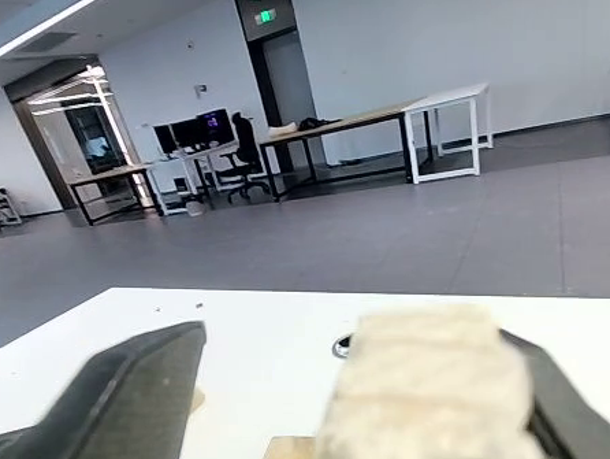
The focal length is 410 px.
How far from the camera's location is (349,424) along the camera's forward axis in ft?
0.207

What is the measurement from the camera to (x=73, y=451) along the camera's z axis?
56 mm

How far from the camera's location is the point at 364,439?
6.0 centimetres

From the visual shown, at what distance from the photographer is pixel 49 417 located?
0.061m

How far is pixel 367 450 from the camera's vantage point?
0.191 feet

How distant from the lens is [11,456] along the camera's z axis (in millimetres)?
56

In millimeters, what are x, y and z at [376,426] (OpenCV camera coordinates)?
(11, 31, 61)

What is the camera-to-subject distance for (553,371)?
64 millimetres

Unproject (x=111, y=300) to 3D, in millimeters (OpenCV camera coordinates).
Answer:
(-356, 133, 785)

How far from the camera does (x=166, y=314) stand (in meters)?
0.665

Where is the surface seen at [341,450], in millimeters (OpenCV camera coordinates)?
(5, 33, 59)

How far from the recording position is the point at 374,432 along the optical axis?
0.199 ft
